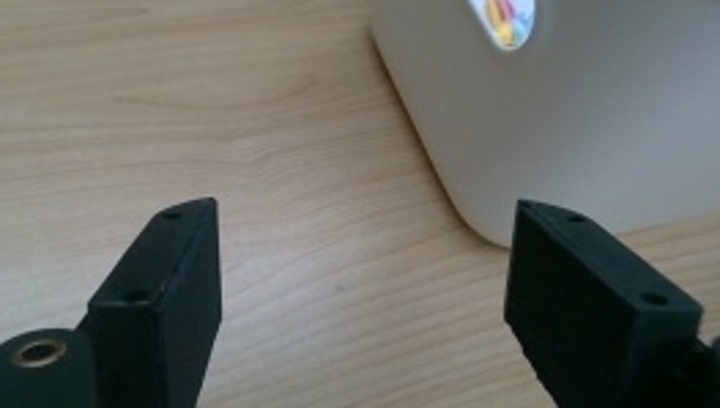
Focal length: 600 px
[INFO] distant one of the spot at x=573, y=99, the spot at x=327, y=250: The spot at x=327, y=250
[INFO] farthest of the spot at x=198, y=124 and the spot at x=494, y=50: The spot at x=198, y=124
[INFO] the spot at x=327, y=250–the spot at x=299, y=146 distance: 56 mm
